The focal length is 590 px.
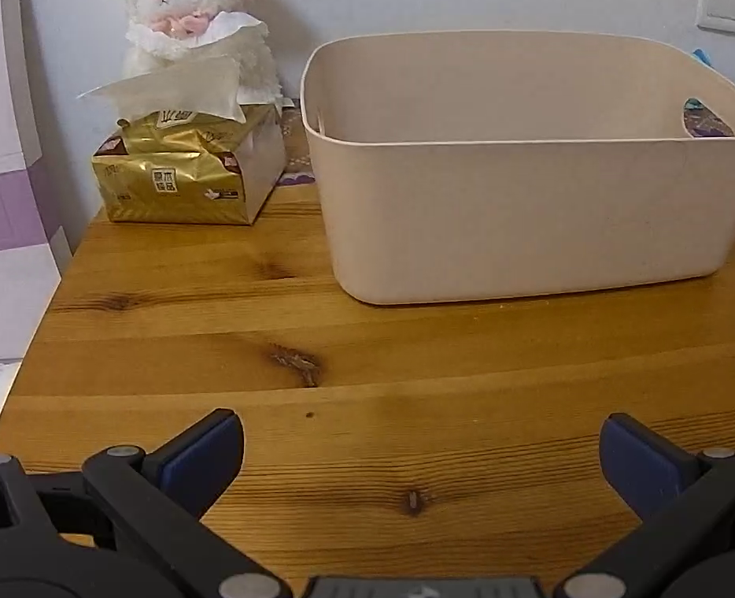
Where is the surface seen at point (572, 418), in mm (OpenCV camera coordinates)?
(106, 63, 289)

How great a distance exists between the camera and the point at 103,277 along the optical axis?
0.407 meters

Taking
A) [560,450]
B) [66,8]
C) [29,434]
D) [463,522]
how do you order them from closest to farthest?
[463,522] → [560,450] → [29,434] → [66,8]

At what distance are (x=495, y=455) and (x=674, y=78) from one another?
1.113 ft

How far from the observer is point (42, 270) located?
24.27 inches

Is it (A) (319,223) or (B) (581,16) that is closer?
(A) (319,223)

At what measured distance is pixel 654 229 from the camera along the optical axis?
31.4 cm

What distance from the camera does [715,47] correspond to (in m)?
0.595

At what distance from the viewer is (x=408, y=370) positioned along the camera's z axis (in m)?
0.324

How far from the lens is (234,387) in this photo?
322 mm

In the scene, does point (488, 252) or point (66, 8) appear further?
point (66, 8)

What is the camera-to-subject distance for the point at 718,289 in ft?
1.154

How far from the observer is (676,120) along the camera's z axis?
1.361 feet

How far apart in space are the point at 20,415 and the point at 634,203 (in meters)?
0.383

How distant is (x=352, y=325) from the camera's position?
353 mm

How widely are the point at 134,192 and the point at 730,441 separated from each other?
1.450 ft

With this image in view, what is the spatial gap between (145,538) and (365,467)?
214 millimetres

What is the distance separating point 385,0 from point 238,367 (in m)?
0.432

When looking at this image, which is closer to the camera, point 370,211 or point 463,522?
point 463,522

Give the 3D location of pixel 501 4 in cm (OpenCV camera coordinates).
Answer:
(14.0, -32.0, 56.9)

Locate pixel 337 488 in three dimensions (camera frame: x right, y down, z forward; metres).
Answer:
(-0.016, 0.090, 0.271)

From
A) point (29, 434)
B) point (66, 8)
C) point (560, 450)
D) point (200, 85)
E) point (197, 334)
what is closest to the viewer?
point (560, 450)

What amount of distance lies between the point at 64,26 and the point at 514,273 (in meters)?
0.562
